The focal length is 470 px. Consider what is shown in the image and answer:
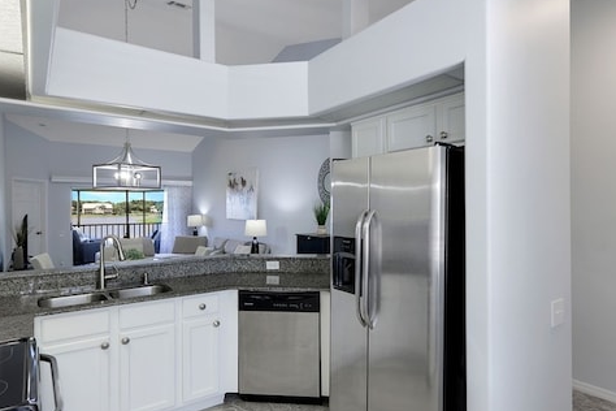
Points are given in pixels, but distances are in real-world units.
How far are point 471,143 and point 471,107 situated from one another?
161mm

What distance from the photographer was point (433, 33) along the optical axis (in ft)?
7.45

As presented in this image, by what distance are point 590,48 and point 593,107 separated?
43cm

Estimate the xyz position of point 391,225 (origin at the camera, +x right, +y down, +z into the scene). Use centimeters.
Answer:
(44, 10, 240)

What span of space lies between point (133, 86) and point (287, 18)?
205 cm

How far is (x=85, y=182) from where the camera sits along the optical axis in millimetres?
9114

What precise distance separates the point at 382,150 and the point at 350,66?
59 centimetres

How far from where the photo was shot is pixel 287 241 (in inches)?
307

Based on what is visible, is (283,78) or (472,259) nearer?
(472,259)

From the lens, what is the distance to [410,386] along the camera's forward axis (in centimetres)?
228

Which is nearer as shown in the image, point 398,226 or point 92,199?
point 398,226

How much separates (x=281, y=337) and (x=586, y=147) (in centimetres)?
266

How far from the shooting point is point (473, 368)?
6.75 ft

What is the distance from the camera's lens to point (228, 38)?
5.61m

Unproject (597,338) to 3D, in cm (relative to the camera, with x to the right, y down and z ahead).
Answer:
(215, 99, 335)

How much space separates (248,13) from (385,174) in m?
2.97

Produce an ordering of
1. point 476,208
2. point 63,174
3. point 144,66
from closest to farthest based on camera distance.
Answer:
point 476,208
point 144,66
point 63,174

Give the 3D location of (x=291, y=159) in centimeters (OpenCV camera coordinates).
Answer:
(-26, -77, 788)

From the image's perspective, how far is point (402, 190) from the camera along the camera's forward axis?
2.34m

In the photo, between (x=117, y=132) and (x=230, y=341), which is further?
(x=117, y=132)

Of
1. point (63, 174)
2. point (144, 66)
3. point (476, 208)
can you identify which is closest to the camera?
point (476, 208)

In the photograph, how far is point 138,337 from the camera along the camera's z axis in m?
3.06

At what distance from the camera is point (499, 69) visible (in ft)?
6.58
